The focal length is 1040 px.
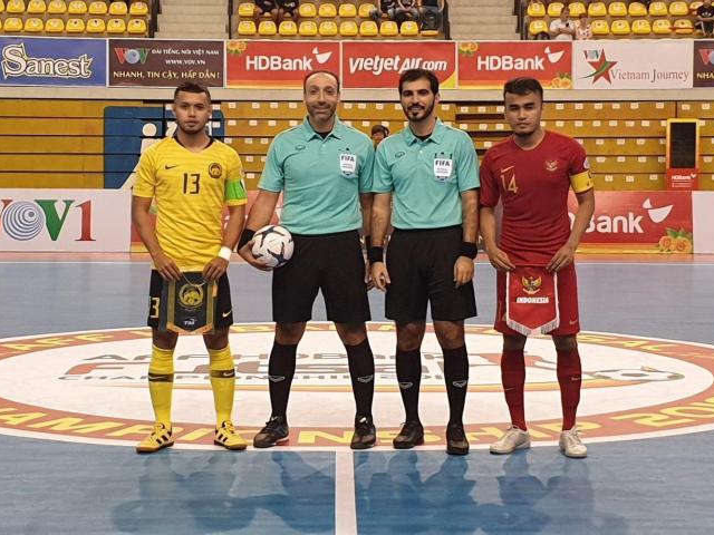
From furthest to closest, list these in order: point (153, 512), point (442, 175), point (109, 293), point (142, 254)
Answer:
point (142, 254)
point (109, 293)
point (442, 175)
point (153, 512)

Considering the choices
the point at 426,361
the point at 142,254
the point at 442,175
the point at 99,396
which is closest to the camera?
the point at 442,175

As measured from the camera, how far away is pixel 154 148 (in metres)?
5.65

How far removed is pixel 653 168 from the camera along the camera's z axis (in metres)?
23.1

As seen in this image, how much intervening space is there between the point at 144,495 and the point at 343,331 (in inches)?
61.8

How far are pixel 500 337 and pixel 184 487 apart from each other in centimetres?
513

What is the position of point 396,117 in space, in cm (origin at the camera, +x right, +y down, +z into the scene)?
(87, -330, 2299)

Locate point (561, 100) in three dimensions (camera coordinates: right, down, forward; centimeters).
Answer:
(448, -365, 2279)

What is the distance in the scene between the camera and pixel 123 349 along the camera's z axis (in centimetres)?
871

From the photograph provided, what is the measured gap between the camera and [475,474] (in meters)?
5.11

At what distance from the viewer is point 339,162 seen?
18.6 feet

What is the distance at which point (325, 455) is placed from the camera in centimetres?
548

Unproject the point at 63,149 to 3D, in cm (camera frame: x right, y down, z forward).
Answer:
(-648, -260, 2312)

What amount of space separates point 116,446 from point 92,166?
18.3 m

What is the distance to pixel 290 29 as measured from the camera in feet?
77.2

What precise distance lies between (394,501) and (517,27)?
2143 cm

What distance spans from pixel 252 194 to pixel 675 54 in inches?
382

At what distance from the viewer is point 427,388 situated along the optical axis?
7.19 meters

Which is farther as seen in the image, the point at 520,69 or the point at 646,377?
the point at 520,69

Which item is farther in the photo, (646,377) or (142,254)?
(142,254)

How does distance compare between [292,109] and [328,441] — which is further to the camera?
[292,109]

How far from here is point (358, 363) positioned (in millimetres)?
5844

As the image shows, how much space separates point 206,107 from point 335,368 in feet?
9.52
